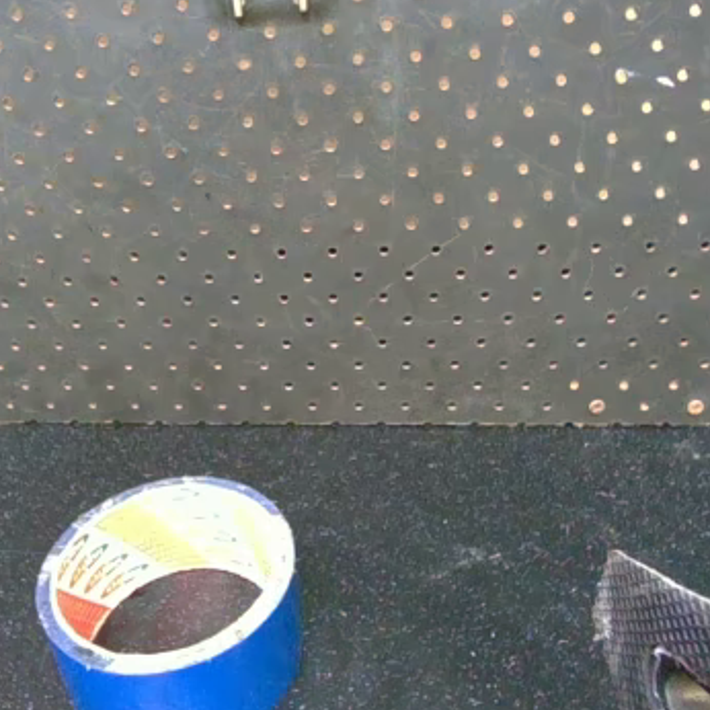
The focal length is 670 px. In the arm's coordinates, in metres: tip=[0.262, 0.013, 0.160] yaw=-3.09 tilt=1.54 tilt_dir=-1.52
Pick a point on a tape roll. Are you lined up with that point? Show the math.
Tape roll: pixel (167, 581)
Where the gripper would land if lowered vertically: below the picture
Error right in the picture ≈ -0.061 m
Error up in the picture ≈ 0.135 m
Picture right, in the arm's axes = (cos(yaw), sin(yaw)) = (cos(-3.09), sin(-3.09)) = (-0.999, -0.052)
Picture up, in the arm's axes = (-sin(yaw), cos(yaw)) = (0.052, -0.999)
Move = error right × picture right + error up × picture up = -0.061 × (-0.999, -0.052) + 0.135 × (0.052, -0.999) = (0.068, -0.132) m
Target = tip + move = (0.262, 0.013) + (0.068, -0.132) = (0.330, -0.119) m
Length of the move = √(0.068² + (-0.132)²) = 0.148 m
Lined up (within 0.02 m)? 0.148 ≥ 0.02, so no
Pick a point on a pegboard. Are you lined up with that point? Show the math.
Pegboard: pixel (444, 202)
Where the gripper would land if lowered vertically: below the picture
Error right in the picture ≈ 0.071 m
Error up in the picture ≈ 0.244 m
Picture right, in the arm's axes = (cos(yaw), sin(yaw)) = (cos(-3.09), sin(-3.09)) = (-0.999, -0.052)
Picture up, in the arm's axes = (-sin(yaw), cos(yaw)) = (0.052, -0.999)
Move = error right × picture right + error up × picture up = 0.071 × (-0.999, -0.052) + 0.244 × (0.052, -0.999) = (-0.058, -0.247) m
Target = tip + move = (0.262, 0.013) + (-0.058, -0.247) = (0.204, -0.234) m
Length of the move = √((-0.058)² + (-0.247)²) = 0.254 m
Lined up (within 0.02 m)? 0.254 ≥ 0.02, so no
